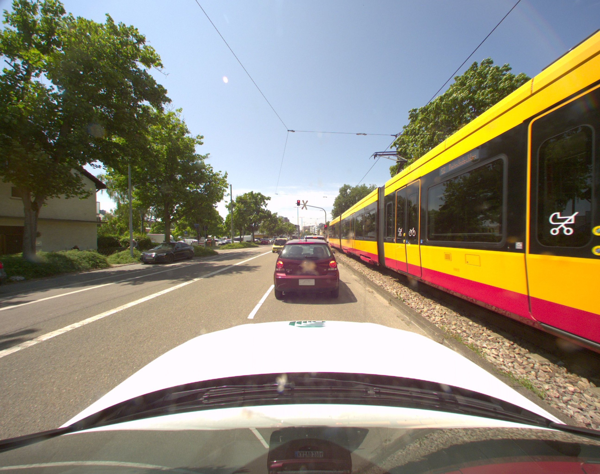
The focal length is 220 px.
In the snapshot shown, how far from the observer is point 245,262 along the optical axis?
13.6m

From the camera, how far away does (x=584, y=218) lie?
2082 mm

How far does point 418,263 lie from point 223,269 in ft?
28.2

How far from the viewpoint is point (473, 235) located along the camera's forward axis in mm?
3567

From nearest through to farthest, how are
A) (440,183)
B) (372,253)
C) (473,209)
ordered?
(473,209) → (440,183) → (372,253)

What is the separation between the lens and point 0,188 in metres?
14.6

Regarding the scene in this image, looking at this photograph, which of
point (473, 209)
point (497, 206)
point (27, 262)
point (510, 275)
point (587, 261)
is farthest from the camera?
point (27, 262)

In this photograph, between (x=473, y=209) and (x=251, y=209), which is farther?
(x=251, y=209)

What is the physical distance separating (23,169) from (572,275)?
1698 cm

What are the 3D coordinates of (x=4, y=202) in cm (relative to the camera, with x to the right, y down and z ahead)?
(-1970, -217, 1473)

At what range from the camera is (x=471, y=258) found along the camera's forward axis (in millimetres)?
3636

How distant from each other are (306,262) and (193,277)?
5.71 metres

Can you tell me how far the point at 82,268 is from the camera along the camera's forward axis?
1188cm

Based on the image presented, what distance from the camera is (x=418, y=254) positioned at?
5.41m

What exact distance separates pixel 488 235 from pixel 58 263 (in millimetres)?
16742

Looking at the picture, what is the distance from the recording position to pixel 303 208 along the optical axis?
30023 mm

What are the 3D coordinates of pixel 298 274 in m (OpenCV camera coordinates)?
(-0.13, 0.89, 5.22)

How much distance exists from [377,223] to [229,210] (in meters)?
35.9

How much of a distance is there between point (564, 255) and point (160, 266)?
16.4 m

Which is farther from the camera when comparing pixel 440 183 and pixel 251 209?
pixel 251 209

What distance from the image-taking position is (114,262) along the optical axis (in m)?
15.0

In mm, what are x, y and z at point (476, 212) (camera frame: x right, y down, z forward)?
(2690, -362, 3508)

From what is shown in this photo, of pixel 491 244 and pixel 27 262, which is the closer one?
pixel 491 244
